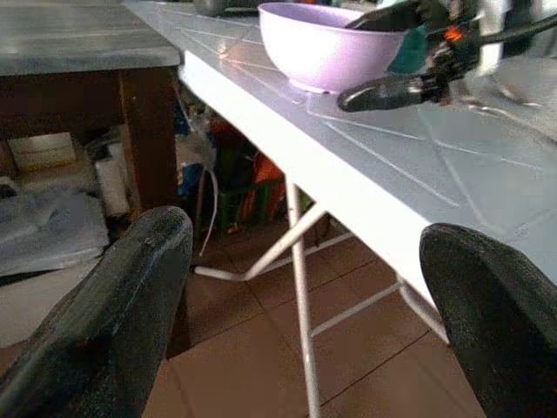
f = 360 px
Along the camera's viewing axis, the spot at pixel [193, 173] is 0.86 m out.
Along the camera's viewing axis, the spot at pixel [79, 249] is 0.75 m out.
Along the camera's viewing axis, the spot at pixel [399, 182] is 0.22 m out.
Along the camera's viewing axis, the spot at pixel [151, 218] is 0.09 m out.
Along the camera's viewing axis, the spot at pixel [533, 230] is 0.20 m out.
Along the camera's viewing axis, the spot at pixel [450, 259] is 0.09 m out.
